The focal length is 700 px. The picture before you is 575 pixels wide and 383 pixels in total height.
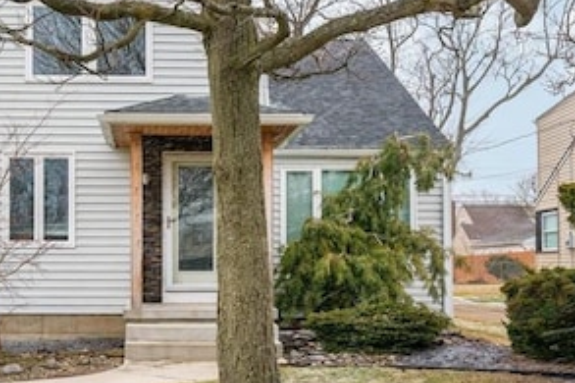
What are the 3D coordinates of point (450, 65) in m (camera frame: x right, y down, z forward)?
(4.89, -3.85, 23.13)

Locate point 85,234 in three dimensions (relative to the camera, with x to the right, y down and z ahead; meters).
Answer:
(-2.94, 0.63, 9.86)

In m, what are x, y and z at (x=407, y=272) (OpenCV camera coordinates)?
(1.58, 1.11, 9.91)

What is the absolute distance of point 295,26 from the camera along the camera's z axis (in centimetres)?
618

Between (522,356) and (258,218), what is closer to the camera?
(258,218)

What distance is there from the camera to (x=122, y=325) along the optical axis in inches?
390

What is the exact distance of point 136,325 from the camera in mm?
8208

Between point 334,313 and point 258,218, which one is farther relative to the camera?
point 334,313

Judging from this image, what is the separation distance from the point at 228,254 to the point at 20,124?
690 cm

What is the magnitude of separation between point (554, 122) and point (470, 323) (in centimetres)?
1101

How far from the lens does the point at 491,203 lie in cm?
6024

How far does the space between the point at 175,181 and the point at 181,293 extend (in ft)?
5.09

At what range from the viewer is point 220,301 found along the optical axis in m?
3.97

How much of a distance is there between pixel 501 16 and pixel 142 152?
10874 millimetres

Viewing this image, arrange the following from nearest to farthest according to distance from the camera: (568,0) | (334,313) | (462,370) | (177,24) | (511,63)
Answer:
(177,24), (568,0), (462,370), (334,313), (511,63)

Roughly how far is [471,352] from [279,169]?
4.54 m

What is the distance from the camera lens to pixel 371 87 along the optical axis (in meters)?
14.1

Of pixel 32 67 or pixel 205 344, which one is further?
pixel 32 67

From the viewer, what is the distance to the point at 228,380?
12.8ft

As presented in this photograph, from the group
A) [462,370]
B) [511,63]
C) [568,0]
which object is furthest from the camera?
[511,63]

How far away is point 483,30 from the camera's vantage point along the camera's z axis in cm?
2167

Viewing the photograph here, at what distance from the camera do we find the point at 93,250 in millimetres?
9871

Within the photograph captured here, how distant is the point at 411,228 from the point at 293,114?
3.14 m
